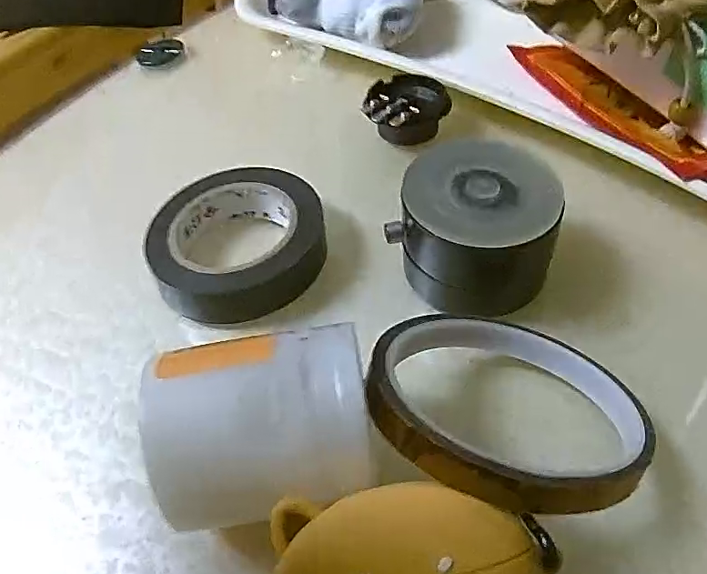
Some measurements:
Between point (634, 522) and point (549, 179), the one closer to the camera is point (634, 522).
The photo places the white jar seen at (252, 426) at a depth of 6.7 in.
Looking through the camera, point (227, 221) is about 11.5 in away.
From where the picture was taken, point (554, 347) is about 8.8 in away.
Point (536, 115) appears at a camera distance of 11.9 in.
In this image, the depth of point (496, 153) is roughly 9.9 in.
